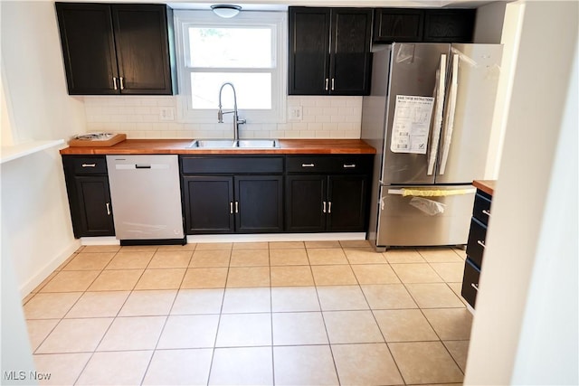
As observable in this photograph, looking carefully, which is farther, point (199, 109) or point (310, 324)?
point (199, 109)

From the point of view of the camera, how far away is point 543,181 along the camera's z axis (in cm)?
82

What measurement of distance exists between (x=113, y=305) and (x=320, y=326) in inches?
53.8

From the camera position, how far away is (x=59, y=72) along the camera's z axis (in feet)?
10.0

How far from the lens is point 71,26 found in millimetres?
3045

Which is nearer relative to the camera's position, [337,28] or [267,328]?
[267,328]

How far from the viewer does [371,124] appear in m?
3.34

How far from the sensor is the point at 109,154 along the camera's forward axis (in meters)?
3.05

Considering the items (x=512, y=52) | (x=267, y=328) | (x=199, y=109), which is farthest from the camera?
(x=199, y=109)

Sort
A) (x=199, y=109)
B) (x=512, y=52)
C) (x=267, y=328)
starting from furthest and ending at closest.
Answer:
(x=199, y=109)
(x=512, y=52)
(x=267, y=328)

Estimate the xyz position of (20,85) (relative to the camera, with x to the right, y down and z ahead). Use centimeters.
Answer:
(-184, -74, 256)

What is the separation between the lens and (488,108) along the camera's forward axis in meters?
2.95

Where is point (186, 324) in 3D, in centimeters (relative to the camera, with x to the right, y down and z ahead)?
(-62, 80, 227)

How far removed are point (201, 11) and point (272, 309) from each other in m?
2.64

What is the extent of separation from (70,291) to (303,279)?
166 centimetres

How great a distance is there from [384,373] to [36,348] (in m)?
1.88

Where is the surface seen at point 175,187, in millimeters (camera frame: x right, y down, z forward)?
(-975, -46, 3189)

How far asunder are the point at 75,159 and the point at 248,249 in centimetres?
162

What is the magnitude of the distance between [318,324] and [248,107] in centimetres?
221

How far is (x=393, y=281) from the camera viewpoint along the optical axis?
280 centimetres

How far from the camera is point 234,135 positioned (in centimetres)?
361

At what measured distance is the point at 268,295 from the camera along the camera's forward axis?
260 cm
